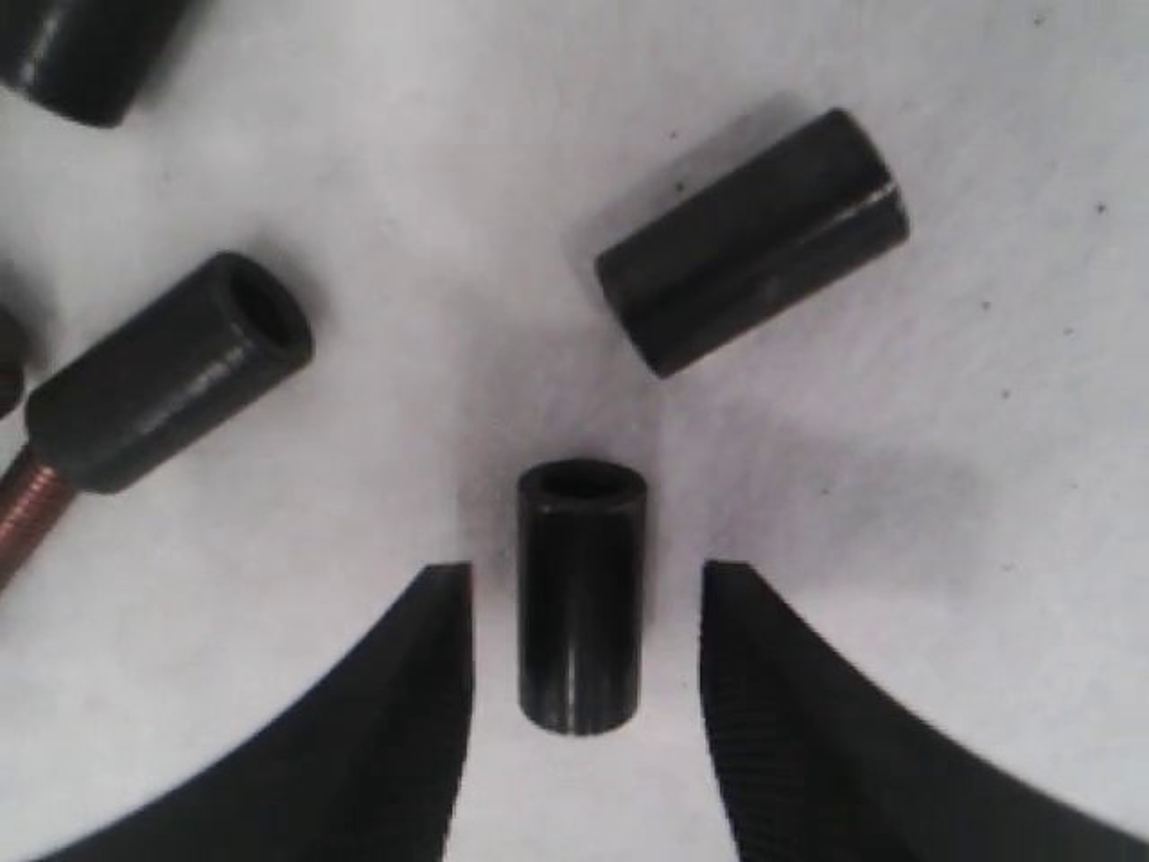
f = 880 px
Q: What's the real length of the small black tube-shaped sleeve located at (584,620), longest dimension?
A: ~39 mm
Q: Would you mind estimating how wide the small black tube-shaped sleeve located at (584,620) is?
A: ~17 mm
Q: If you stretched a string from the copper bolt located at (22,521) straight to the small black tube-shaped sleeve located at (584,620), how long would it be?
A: ~79 mm
